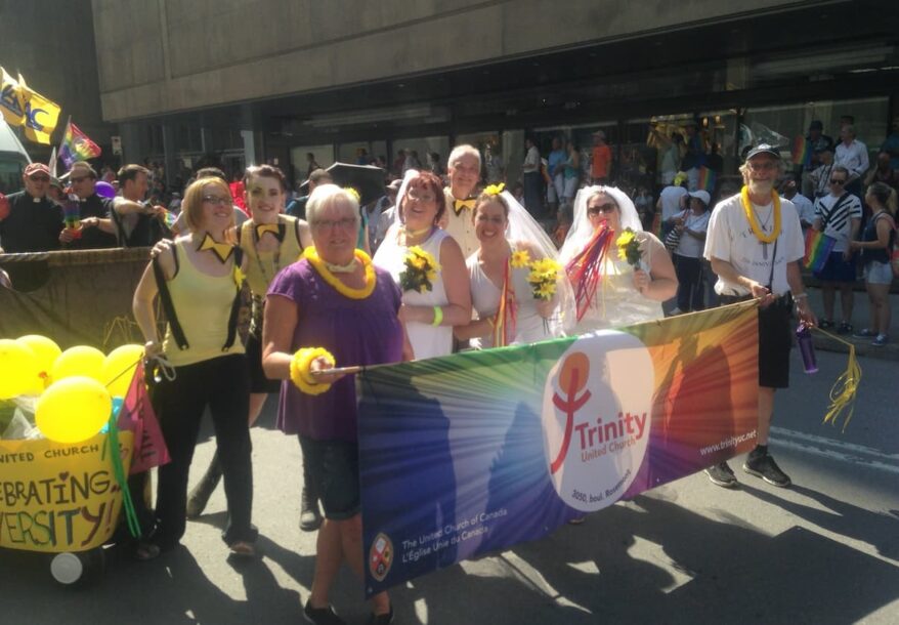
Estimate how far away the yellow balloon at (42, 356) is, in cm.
396.3
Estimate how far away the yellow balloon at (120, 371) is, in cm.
383.2
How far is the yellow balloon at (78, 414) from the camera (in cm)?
327.1
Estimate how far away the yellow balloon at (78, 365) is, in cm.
390.0
